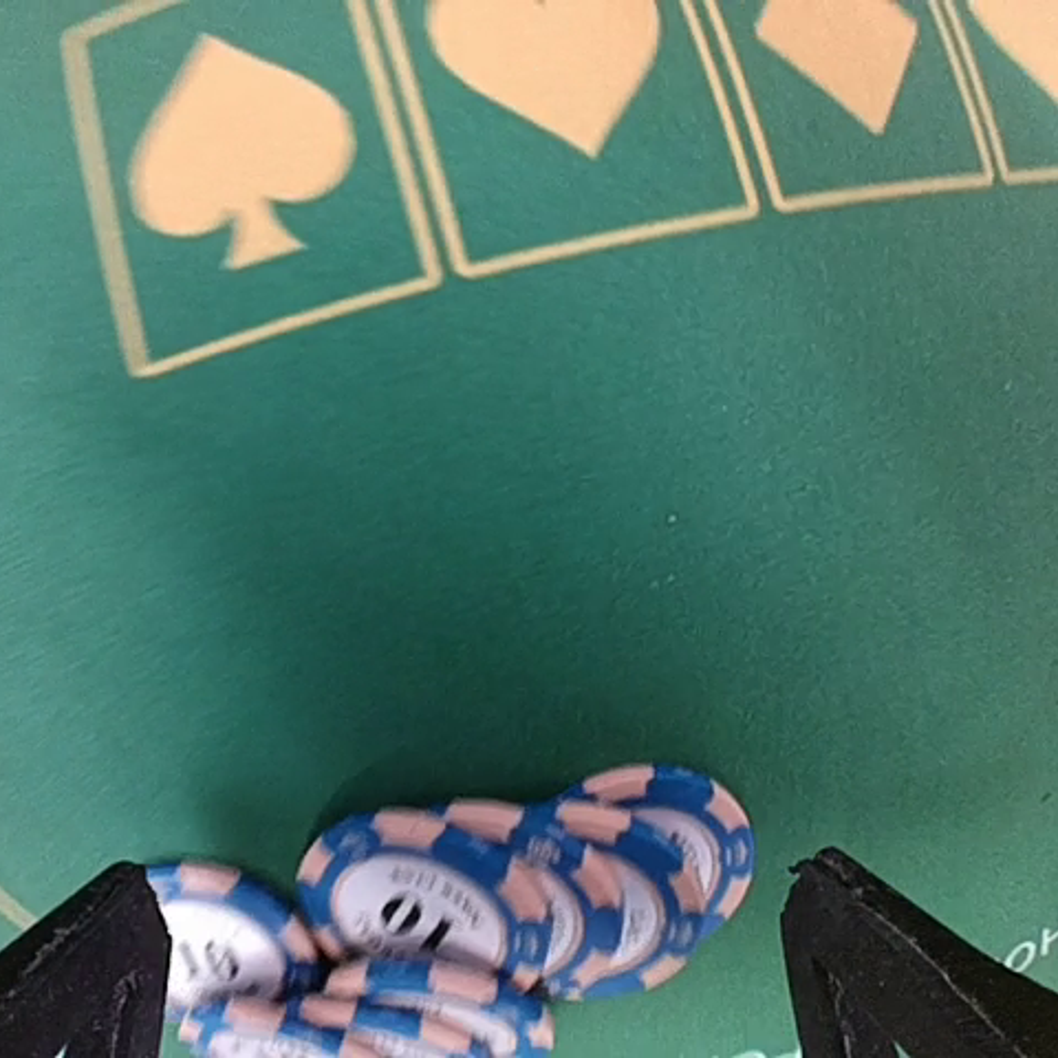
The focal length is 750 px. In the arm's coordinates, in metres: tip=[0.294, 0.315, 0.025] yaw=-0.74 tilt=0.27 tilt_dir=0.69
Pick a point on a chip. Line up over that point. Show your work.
Chip: pixel (397, 882)
Going straight down, the gripper lands at: (475, 900)
Offset right in the picture ≈ -0.011 m
Offset up in the picture ≈ 0.000 m
Picture right, in the arm's axes = (cos(yaw), sin(yaw)) = (cos(-0.74), sin(-0.74)) = (0.738, -0.674)
Picture up, in the arm's axes = (-sin(yaw), cos(yaw)) = (0.674, 0.738)
Move = offset right × picture right + offset up × picture up = -0.011 × (0.738, -0.674) + 0.000 × (0.674, 0.738) = (-0.008, 0.007) m
New position = tip + move = (0.294, 0.315) + (-0.008, 0.007) = (0.286, 0.322) m
Length of the move = √((-0.008)² + 0.007²) = 0.011 m
Lined up before moving (within 0.02 m)? 0.011 < 0.02, so yes
